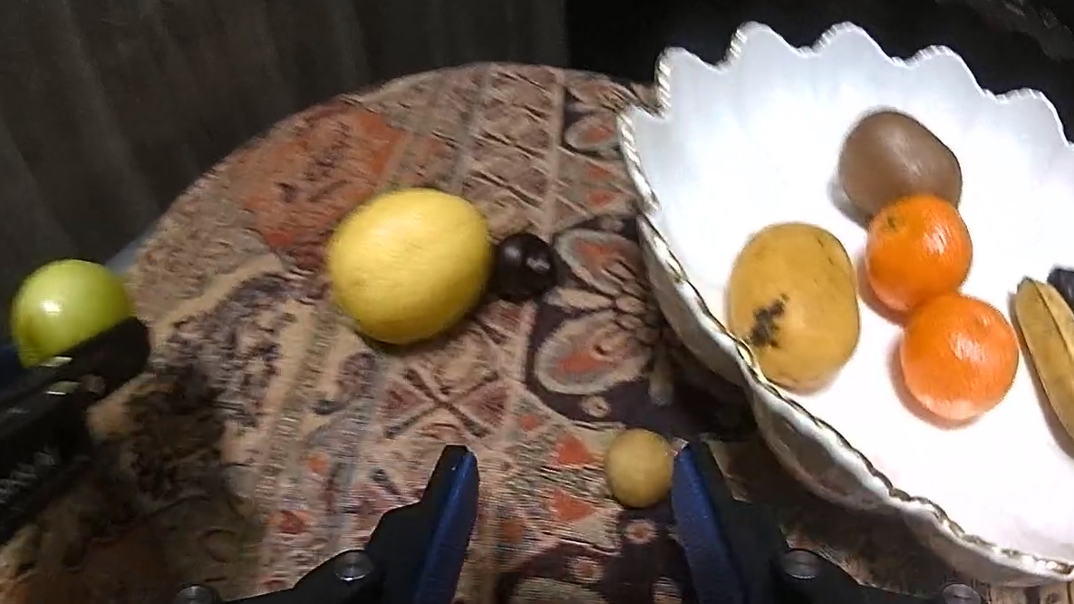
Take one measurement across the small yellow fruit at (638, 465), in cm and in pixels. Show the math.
True span: about 2.4 cm
Edge pixels: (634, 508), (642, 428)
Apparent span = sqrt((642 - 634)^2 + (508 - 428)^2) = 80 px
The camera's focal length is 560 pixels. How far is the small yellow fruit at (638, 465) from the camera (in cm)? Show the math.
Distance = focal length * true span / apparent span = 560 * 2.4 / 80 = 16.8 cm
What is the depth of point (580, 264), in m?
0.236
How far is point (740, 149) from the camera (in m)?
0.241
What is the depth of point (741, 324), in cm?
16.7
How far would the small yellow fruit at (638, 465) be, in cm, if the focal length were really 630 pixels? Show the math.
Distance = focal length * true span / apparent span = 630 * 2.4 / 80 = 18.9 cm
